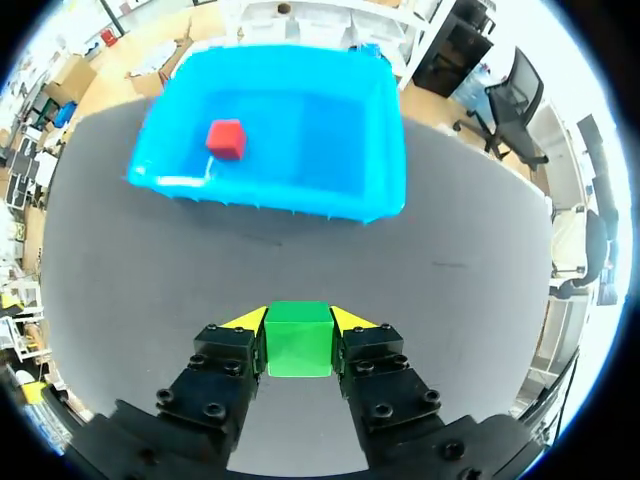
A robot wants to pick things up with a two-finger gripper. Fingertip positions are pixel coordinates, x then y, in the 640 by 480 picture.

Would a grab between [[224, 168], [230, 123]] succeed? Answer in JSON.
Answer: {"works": true}

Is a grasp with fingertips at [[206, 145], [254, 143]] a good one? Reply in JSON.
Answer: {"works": true}

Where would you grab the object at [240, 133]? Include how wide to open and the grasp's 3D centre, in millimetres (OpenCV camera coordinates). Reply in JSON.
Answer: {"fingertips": [[224, 173], [236, 118]], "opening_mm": 66, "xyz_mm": [-80, -92, 194]}

